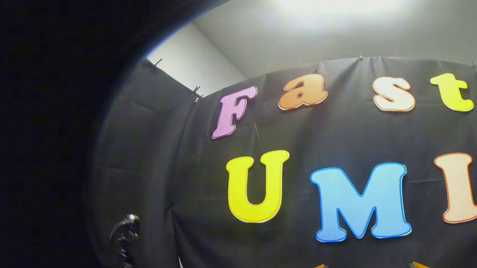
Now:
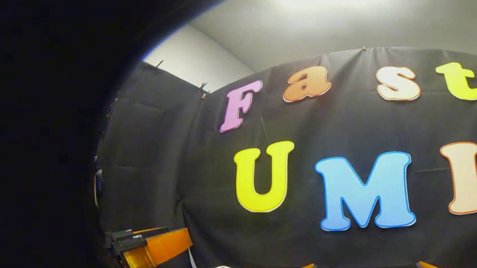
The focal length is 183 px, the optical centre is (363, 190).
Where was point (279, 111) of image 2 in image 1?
[274, 118]
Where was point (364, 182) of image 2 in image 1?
[360, 193]
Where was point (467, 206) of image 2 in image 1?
[460, 215]
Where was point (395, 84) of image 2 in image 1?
[391, 95]
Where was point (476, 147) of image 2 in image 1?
[468, 158]
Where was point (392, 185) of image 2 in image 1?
[388, 196]
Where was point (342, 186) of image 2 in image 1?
[338, 196]
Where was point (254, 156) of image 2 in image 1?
[247, 165]
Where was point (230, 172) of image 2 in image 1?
[222, 180]
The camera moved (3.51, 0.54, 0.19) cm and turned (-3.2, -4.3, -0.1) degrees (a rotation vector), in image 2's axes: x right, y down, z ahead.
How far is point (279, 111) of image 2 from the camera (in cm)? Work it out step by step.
Match in image 1: (274, 118)
Lens distortion: too large to triangulate
Depth by eye ~ 68.3 cm
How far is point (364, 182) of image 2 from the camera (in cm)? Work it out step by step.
Match in image 1: (360, 193)
Lens distortion: small
Without the rotation = (360, 193) rotated by (3.2, 4.3, 0.1) degrees = (374, 183)
Parallax in x = 374 - 364 = 10 px
Pixels from centre = 374 - 363 = 11 px
Depth = (focal length * move right - pixels from centre * move ahead) / parallax = (183 * 3.51 - 11 * 0.19) / 10 = (642.33 - 2.09) / 10 = 640.24 / 10 = 64.0 cm
